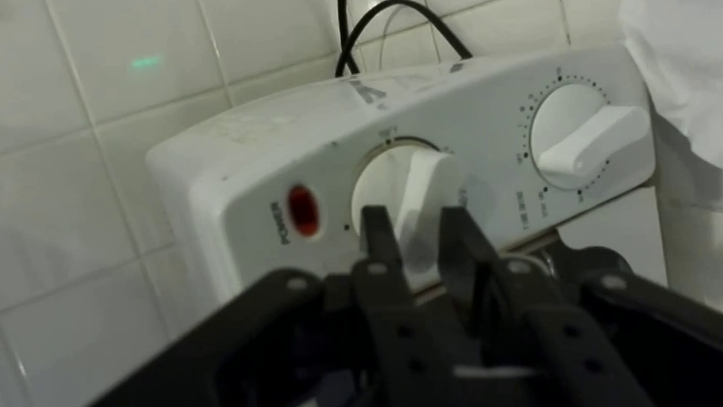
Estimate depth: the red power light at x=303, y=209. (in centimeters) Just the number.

17.6

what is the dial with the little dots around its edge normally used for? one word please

timing

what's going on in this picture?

a black gripper is reaching toward a dial on a white appliance's control panel, with pale tiles around it.

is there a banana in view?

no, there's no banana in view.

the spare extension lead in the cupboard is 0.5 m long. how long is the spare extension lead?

it's 0.5 m long.

